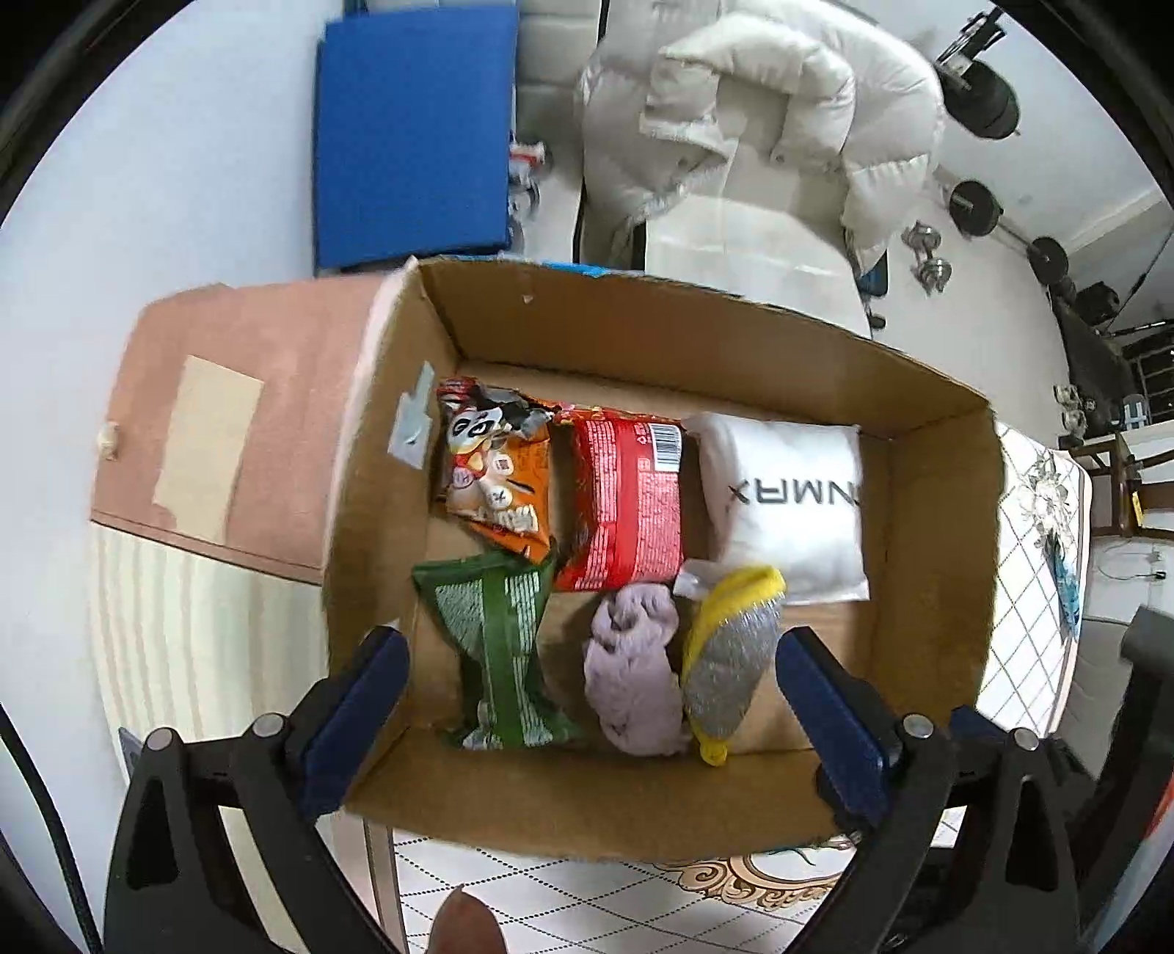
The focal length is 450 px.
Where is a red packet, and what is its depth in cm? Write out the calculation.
Pixel: (628, 507)
Edge pixels: (619, 411), (619, 588)
Span in pixels = 588 - 411 = 177 px
Real span: about 9.5 cm
Depth = focal length * real span / span in pixels = 450 * 9.5 / 177 = 24.2 cm
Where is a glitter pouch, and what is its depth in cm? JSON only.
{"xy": [727, 654], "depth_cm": 20.4}
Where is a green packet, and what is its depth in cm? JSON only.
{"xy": [500, 646], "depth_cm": 20.3}
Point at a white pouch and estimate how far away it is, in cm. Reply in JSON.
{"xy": [789, 507], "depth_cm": 21.0}
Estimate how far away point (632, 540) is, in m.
0.227
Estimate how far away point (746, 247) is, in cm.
61.4
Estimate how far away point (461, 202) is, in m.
0.502
